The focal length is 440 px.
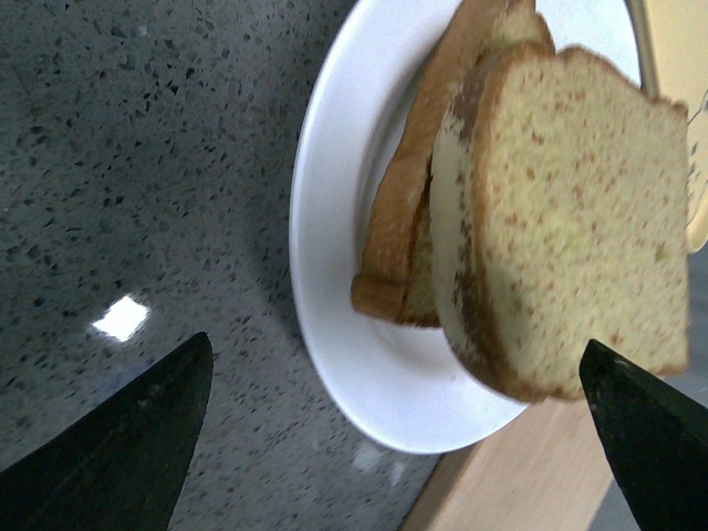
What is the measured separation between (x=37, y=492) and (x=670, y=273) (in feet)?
0.65

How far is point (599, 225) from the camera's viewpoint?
0.434 feet

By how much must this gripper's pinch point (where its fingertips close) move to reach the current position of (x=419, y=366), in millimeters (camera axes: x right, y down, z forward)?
(17, 15, 70)

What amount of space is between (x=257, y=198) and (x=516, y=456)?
0.696 ft

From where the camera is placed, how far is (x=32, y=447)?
0.11 meters

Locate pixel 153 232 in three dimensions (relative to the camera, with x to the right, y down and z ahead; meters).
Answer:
(-0.054, -0.011, 0.118)

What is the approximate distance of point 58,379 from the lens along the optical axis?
112 millimetres

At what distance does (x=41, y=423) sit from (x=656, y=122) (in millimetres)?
216

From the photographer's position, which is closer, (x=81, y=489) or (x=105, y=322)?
(x=81, y=489)

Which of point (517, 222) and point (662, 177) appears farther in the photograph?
point (662, 177)

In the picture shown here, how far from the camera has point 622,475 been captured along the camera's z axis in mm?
87

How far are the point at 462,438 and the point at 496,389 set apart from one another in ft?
0.27

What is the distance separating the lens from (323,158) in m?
0.11

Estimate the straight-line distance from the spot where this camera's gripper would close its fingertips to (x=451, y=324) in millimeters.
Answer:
22

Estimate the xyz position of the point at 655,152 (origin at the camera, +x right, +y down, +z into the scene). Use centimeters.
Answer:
(10.9, -4.3, 15.7)

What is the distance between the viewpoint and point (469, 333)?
0.11 meters

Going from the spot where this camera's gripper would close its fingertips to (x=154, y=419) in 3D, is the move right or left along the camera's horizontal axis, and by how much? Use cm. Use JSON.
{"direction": "left", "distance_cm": 4.3}

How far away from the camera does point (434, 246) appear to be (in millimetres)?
114

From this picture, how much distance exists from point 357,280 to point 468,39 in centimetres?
7.7

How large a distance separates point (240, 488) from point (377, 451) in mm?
65

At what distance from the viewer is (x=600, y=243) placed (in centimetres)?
13.3

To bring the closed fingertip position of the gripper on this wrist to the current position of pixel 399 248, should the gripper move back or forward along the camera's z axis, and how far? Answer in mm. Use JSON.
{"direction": "forward", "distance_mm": 27}

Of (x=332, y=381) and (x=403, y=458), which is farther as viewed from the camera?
(x=403, y=458)

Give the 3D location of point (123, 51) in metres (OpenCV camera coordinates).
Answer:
(-0.055, -0.053, 0.105)

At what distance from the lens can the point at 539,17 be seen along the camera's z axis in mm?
129

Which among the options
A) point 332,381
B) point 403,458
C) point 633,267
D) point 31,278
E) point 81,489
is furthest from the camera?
point 403,458

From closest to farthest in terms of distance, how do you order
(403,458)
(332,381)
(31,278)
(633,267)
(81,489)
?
(81,489), (31,278), (332,381), (633,267), (403,458)
